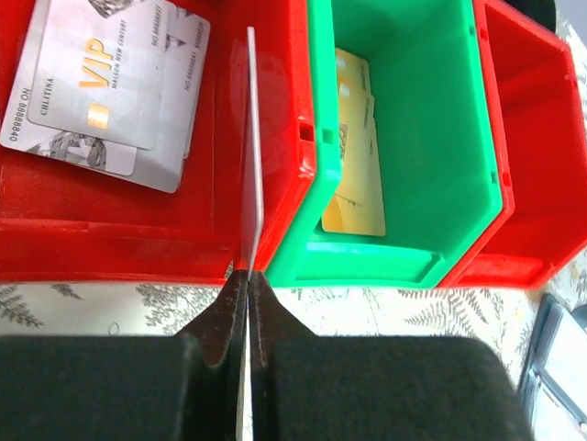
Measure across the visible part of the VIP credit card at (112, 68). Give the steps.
Real span ≈ 5.6 cm
Opposite edges: (38, 57), (163, 76)
Span in the image = √((163 − 38)² + (76 − 57)²) = 126 px
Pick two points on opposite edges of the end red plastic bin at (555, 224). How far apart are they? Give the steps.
Real span ≈ 18.3 cm
Opposite edges: (518, 286), (549, 32)
Span in the image = √((549 − 518)² + (286 − 32)²) = 256 px
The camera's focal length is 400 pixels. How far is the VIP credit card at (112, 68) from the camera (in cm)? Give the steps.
Distance = focal length × real span ÷ span in the image = 400 × 5.6 ÷ 126 = 17.8 cm
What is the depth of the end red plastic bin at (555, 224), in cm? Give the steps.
Distance = focal length × real span ÷ span in the image = 400 × 18.3 ÷ 256 = 28.6 cm
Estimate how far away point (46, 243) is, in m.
0.135
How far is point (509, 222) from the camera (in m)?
0.303
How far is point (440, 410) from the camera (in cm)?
3.0
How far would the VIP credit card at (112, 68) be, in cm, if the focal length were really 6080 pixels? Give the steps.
Distance = focal length × real span ÷ span in the image = 6080 × 5.6 ÷ 126 = 270.2 cm
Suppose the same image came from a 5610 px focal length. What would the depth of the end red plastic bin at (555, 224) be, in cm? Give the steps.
Distance = focal length × real span ÷ span in the image = 5610 × 18.3 ÷ 256 = 401.0 cm
